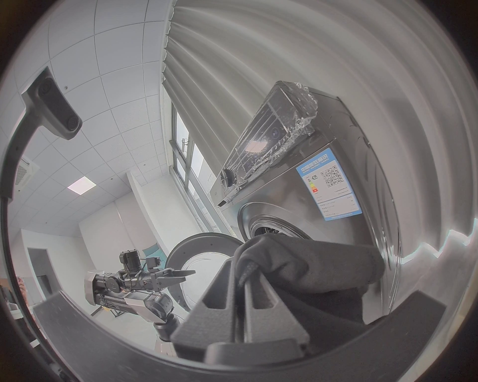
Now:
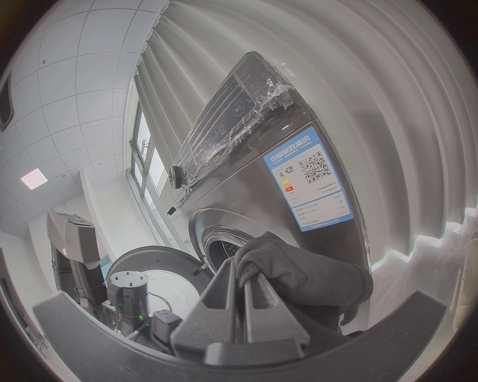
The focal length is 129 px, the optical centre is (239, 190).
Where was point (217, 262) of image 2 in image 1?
hidden
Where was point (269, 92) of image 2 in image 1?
[297, 124]
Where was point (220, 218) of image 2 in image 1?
[264, 209]
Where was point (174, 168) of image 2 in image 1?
[225, 171]
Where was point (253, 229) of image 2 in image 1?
[291, 217]
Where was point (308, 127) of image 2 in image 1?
[326, 148]
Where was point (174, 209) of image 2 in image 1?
[224, 202]
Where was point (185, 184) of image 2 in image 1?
[235, 184]
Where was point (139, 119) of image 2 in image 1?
[175, 119]
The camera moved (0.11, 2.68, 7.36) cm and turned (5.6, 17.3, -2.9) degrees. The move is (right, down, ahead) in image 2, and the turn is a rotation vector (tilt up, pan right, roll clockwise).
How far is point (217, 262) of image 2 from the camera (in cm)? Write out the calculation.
Same point in image 1: hidden, so can't triangulate
Depth ≈ 42.5 cm
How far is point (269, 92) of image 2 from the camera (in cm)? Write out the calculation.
Same point in image 1: (297, 124)
Lens distortion: too large to triangulate
Depth ≈ 11.0 cm
